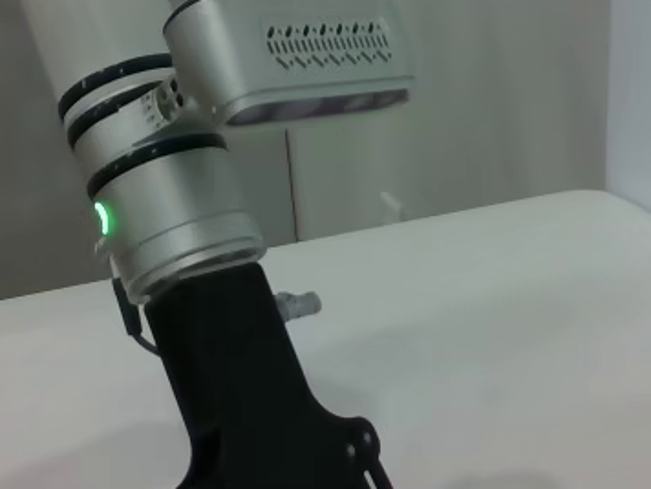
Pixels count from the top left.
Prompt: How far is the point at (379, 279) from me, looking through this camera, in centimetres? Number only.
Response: 72.3

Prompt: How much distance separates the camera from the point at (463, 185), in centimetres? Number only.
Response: 139.7

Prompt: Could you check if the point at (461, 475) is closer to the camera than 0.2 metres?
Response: No

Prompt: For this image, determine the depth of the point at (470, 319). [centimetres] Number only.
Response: 66.9

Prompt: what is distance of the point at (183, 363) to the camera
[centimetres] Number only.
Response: 37.5

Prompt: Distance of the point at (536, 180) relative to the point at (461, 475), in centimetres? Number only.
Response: 74.3

